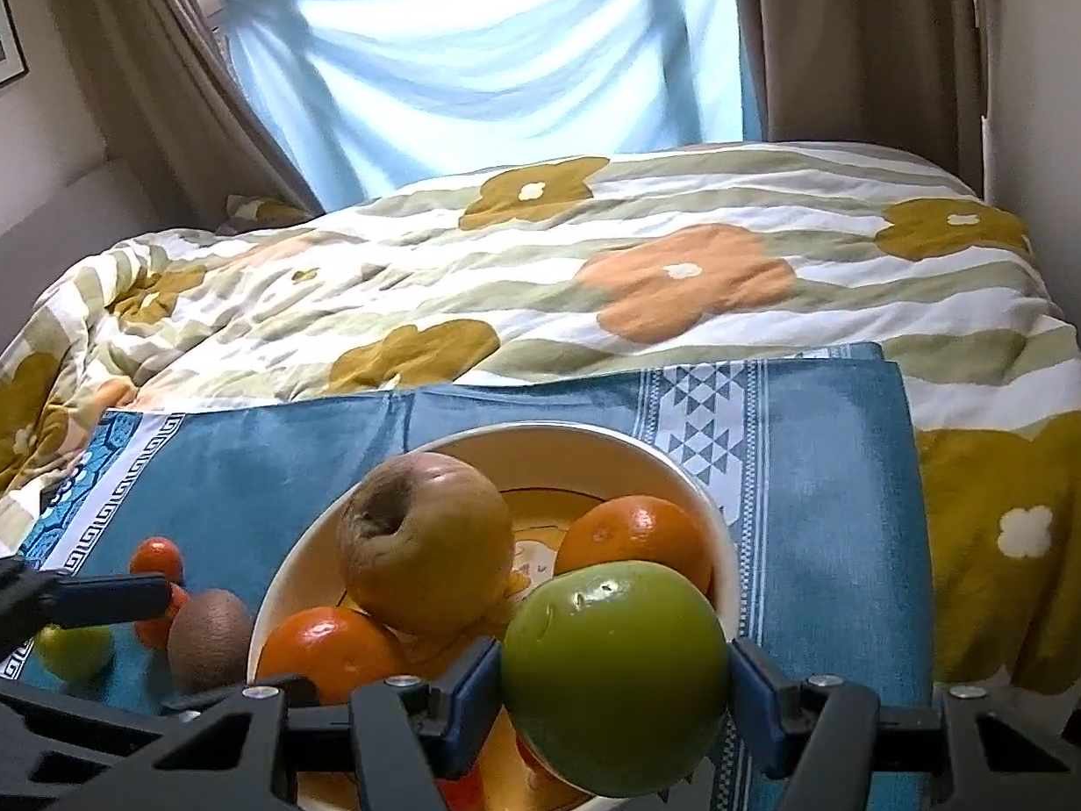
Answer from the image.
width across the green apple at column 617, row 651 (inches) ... 1.8
